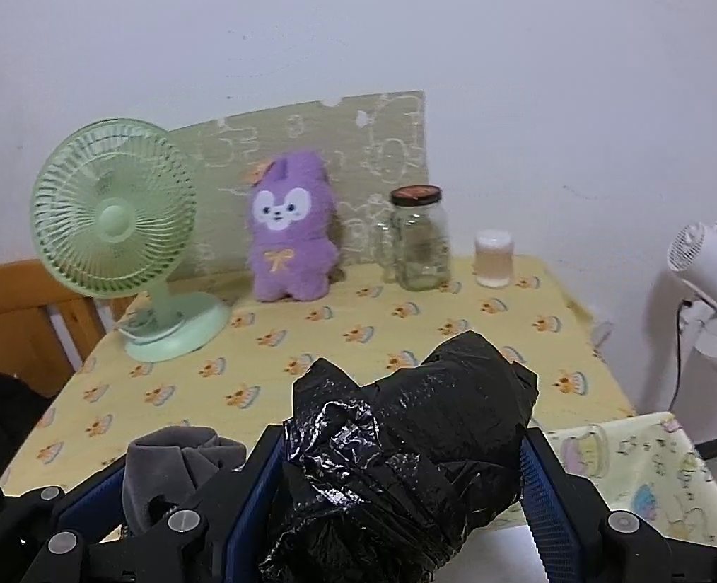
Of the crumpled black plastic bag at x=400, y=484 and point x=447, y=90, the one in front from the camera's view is the crumpled black plastic bag at x=400, y=484.
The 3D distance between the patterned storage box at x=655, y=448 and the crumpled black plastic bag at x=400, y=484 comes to 9.1 inches.
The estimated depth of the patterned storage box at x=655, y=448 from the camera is 8.7 inches.
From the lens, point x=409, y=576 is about 3.4 inches away.
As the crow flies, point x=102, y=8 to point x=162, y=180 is 17.5 inches.
